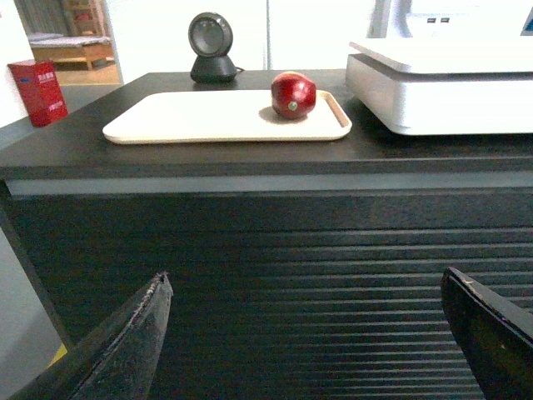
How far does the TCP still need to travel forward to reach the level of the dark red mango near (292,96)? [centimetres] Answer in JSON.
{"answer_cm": 36.3}
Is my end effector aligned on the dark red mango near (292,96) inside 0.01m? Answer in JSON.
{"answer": false}
